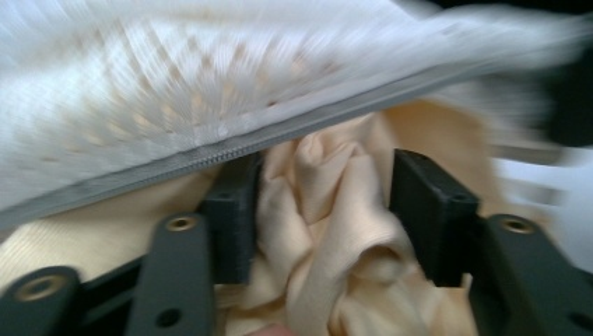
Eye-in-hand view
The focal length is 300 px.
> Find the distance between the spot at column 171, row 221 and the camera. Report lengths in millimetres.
Roughly 71 mm.
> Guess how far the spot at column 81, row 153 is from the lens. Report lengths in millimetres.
87 mm or so.
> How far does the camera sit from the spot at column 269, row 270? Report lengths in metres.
0.099 m from the camera.
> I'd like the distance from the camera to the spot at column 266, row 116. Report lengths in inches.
3.3 in.
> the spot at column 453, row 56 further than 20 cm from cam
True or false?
false
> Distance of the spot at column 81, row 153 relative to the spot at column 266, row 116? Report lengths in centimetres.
They're about 5.5 cm apart.
